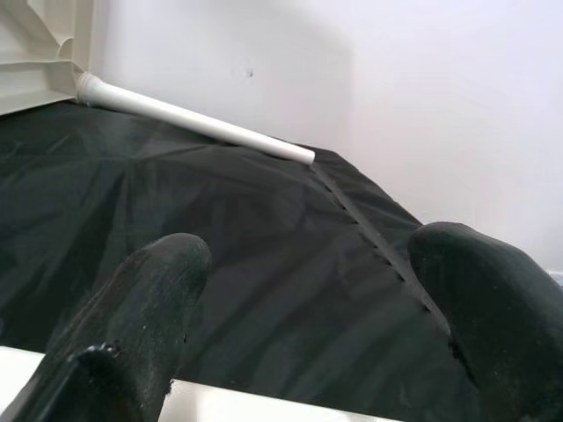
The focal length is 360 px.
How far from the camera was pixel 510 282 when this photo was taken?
0.217 ft

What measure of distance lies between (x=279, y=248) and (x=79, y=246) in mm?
154

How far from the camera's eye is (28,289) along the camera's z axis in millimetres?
185

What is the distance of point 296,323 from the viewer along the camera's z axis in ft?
0.76

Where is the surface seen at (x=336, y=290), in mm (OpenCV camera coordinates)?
(45, 69, 283)

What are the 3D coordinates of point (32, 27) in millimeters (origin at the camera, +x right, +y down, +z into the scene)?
(-300, -214, 438)

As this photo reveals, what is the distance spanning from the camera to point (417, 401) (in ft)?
0.67

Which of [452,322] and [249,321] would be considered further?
[249,321]

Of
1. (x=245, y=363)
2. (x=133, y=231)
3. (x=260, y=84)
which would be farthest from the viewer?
(x=260, y=84)

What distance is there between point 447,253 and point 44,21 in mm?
555

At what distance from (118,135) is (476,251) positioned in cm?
44.9

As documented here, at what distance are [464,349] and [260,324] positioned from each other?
0.15m

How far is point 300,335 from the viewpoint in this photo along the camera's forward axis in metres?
0.22

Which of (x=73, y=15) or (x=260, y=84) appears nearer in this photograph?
(x=73, y=15)

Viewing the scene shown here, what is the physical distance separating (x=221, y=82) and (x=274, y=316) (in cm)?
51.6

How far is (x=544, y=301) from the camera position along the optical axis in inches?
2.41

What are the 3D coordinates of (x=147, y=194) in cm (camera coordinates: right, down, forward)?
(-11.8, -0.8, 31.9)

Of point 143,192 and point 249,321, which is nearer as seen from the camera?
point 249,321

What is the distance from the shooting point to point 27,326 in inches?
6.53

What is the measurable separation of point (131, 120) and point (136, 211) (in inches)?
11.55

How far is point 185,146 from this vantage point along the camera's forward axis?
0.47 meters

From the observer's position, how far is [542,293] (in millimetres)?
63

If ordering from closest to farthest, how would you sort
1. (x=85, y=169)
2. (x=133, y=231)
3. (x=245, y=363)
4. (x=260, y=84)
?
(x=245, y=363)
(x=133, y=231)
(x=85, y=169)
(x=260, y=84)
